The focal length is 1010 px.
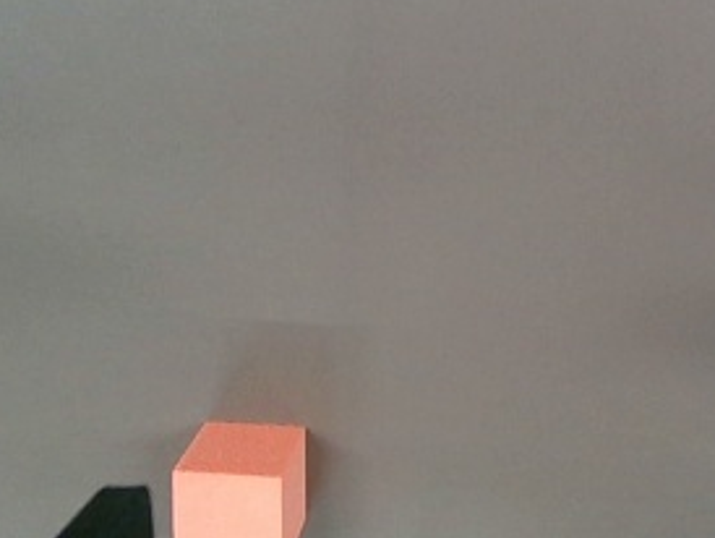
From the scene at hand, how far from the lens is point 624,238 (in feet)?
1.845

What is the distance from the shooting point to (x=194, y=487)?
1.926 feet

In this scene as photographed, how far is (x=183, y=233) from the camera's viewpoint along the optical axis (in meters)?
0.603

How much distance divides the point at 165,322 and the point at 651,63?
318 mm

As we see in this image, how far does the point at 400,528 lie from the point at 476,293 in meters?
0.161

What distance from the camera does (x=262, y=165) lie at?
0.582 metres

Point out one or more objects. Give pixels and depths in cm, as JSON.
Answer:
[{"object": "orange block", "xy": [241, 500], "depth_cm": 58.5}]

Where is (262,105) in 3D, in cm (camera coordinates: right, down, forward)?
(-5.2, -9.1, 57.0)

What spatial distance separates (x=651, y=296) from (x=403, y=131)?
0.561 feet

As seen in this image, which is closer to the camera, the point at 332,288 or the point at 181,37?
the point at 181,37

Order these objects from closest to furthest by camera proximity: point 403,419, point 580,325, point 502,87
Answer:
point 502,87 → point 580,325 → point 403,419

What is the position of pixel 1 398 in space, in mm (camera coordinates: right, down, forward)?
(-209, 74, 658)

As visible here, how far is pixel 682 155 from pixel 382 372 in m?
0.217

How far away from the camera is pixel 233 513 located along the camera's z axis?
588mm

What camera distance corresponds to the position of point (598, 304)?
1.897 feet

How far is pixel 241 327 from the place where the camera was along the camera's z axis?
618 mm

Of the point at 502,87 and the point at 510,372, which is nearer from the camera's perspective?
the point at 502,87

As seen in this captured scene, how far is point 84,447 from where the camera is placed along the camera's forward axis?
0.661 meters
